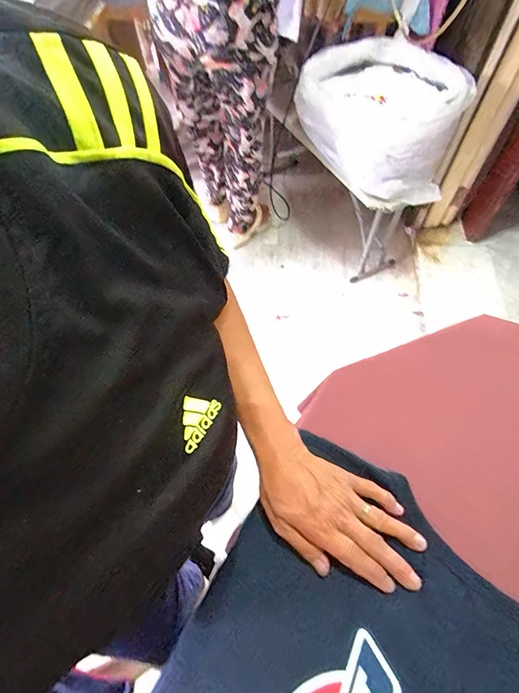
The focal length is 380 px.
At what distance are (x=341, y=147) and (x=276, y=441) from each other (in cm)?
115.7

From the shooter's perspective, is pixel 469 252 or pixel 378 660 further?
pixel 469 252

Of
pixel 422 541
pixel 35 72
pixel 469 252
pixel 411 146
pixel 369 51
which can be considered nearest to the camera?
pixel 35 72

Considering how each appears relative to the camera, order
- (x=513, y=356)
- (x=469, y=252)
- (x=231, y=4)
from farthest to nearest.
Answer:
(x=469, y=252)
(x=231, y=4)
(x=513, y=356)

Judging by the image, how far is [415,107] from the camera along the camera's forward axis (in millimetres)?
1163

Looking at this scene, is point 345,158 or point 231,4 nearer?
point 231,4

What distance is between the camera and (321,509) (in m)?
0.35

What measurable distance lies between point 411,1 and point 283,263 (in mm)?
925

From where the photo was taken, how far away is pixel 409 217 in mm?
1661

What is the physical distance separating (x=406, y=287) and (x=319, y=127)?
694 mm

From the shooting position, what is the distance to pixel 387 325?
1.56m

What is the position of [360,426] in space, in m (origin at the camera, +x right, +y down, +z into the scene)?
(0.181, 0.143, 0.676)

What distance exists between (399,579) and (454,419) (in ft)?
1.00

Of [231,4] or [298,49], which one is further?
[298,49]

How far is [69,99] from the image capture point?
14.5 centimetres

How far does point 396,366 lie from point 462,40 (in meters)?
1.37

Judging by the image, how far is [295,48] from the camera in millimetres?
1354

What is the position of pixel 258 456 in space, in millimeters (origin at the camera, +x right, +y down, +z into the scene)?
(-1, 111, 380)

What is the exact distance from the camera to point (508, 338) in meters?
0.49

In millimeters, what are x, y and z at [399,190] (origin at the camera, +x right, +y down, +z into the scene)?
(466, -520, 1254)

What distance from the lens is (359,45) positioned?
1.28 meters

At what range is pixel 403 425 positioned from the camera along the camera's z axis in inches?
24.89

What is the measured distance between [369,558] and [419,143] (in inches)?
47.50
